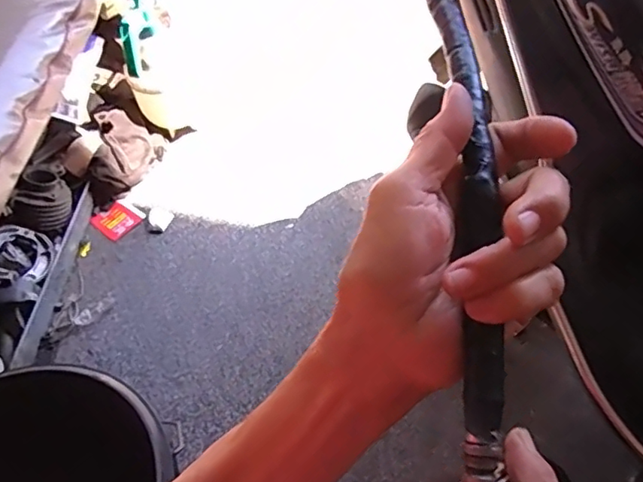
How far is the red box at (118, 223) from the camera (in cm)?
113.7
